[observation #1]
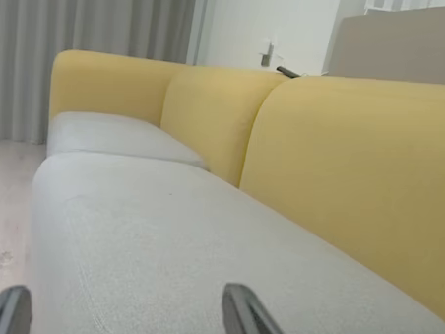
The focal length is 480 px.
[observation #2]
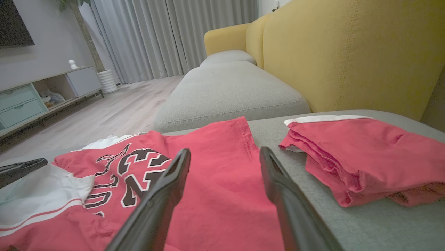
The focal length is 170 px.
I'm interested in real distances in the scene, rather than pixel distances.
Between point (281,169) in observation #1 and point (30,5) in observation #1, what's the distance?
2.52 m
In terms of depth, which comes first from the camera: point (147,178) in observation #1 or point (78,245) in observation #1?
point (78,245) in observation #1
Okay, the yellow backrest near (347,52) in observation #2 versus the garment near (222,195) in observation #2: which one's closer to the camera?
the garment
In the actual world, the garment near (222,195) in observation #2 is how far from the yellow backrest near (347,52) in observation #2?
0.49 m
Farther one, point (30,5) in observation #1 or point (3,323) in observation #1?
point (30,5) in observation #1
